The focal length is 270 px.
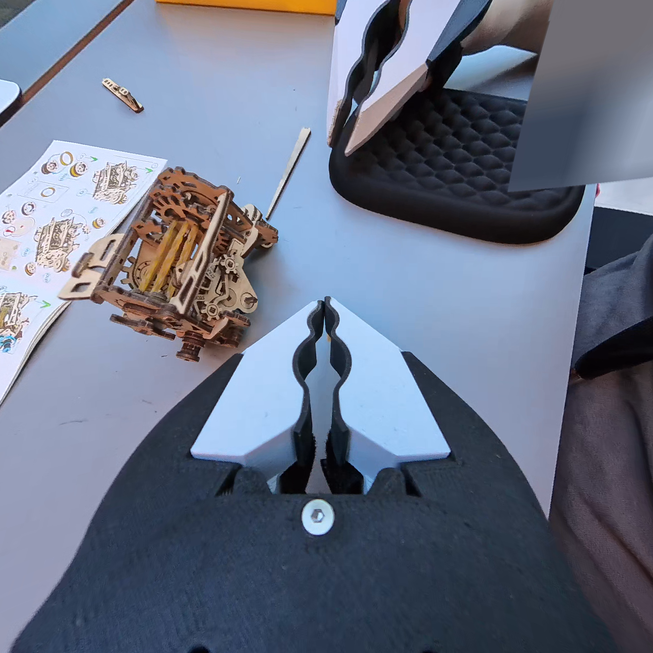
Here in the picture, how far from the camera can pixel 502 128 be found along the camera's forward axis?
207 millimetres

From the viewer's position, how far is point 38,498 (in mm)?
166

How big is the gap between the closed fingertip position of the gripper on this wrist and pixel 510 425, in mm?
126

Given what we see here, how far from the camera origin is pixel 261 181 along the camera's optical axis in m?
0.239

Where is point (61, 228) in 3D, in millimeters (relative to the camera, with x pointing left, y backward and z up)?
(228, -236, 85)

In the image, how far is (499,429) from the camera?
0.507ft

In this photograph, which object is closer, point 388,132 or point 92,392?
point 92,392

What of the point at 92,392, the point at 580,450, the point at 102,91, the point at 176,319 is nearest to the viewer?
the point at 176,319

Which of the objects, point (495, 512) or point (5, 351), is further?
point (5, 351)

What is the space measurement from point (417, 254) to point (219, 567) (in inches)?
7.76

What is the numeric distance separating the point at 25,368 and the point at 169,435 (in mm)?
220

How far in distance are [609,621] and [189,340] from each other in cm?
27.1

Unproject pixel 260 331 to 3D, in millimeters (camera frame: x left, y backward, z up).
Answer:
(46, -191, -3)

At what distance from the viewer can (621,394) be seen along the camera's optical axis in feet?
0.511

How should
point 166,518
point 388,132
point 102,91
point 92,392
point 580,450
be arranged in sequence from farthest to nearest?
point 102,91 → point 388,132 → point 92,392 → point 580,450 → point 166,518

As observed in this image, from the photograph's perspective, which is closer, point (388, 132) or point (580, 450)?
point (580, 450)

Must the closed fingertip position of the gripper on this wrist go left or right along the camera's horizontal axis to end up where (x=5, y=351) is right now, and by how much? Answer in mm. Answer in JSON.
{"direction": "left", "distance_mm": 233}

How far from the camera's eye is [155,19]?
1.165 ft

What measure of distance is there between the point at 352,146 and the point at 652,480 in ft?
0.828

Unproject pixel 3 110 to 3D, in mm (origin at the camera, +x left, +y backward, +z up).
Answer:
(370, -314, 248)

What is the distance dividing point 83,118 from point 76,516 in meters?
0.381

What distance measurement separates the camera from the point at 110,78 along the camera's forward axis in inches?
12.56

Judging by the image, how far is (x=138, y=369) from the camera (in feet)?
0.621

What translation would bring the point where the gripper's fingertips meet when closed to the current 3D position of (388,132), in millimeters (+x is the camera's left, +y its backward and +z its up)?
(-50, -66, 140)

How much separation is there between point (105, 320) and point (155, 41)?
0.371 metres

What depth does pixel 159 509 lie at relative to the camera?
5.5cm

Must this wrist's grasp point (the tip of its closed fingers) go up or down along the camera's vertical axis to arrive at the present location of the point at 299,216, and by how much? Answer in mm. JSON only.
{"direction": "up", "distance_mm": 75}
